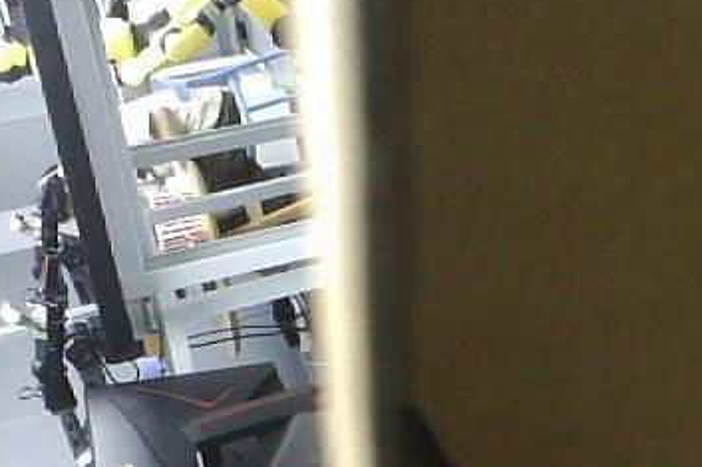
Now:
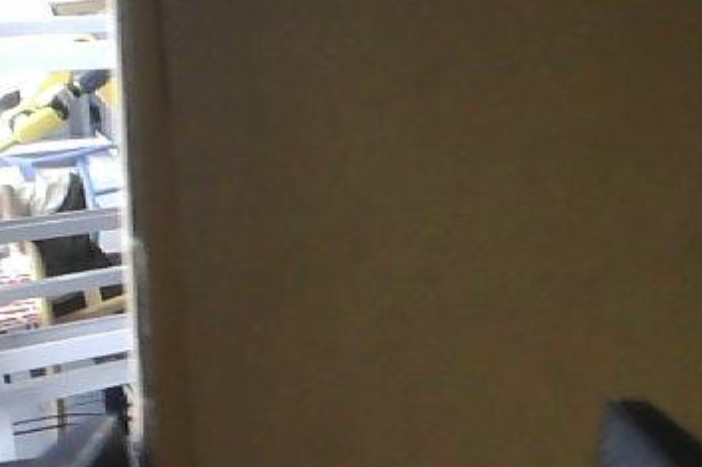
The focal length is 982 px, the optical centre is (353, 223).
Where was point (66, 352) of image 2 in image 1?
[234, 265]
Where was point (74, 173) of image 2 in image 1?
[226, 90]
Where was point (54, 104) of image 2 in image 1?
[201, 20]
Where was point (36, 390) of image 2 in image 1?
[208, 304]
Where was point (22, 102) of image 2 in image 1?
[170, 20]
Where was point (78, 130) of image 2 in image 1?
[227, 47]
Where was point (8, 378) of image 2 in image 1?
[180, 293]
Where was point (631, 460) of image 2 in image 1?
on the gripper
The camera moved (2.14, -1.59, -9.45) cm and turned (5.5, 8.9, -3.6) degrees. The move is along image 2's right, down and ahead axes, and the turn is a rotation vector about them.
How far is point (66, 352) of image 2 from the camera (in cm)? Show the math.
Match in image 1: (234, 265)
Lens distortion: small
With the camera's turn undone = (234, 265) rotated by (-5.5, -8.9, 3.6) degrees = (68, 350)
Parallax in x = 68 - 66 = 2 px, too small to triangulate
Depth ≈ 227.7 cm
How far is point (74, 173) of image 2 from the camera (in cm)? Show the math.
Match in image 1: (226, 90)
Lens distortion: small
With the camera's turn undone = (226, 90) rotated by (-5.5, -8.9, 3.6) degrees = (74, 170)
Parallax in y = 170 - 173 = -3 px, too small to triangulate
Depth ≈ 371.1 cm
